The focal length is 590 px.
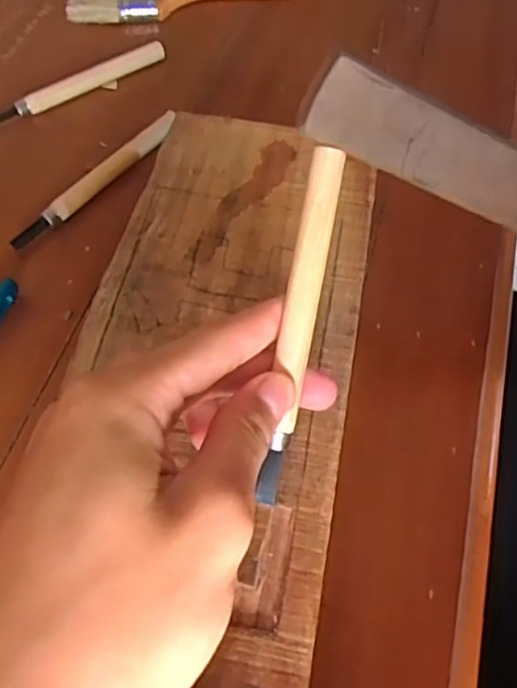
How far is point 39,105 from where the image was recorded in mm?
368

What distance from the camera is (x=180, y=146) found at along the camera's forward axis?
30.4cm

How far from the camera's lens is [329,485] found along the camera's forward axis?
218 mm

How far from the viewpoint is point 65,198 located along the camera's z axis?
0.32 metres

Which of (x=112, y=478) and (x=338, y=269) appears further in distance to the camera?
(x=338, y=269)

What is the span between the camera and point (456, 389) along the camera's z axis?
28.8 cm

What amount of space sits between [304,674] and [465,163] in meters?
0.18

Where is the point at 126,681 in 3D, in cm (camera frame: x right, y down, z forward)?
(-2.8, 7.1, 12.6)

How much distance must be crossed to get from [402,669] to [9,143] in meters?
0.35

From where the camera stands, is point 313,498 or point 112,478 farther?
point 313,498

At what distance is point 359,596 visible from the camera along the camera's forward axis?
0.778 feet

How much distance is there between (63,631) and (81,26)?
426mm

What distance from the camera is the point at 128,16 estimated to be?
0.42m

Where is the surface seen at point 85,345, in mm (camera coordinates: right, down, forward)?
(-72, 1, 243)

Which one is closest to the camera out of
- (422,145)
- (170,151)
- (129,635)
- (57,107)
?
(129,635)

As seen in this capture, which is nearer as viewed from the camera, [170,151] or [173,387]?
[173,387]

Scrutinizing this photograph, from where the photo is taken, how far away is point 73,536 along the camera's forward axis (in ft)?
0.44

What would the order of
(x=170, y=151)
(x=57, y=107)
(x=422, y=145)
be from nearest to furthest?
(x=422, y=145)
(x=170, y=151)
(x=57, y=107)

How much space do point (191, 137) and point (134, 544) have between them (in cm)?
23.3

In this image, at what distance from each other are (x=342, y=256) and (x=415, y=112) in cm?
8.7

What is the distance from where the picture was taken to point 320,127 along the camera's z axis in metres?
0.19

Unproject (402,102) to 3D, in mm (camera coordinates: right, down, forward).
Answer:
(47, -79, 190)

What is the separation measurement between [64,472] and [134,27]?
39.2cm
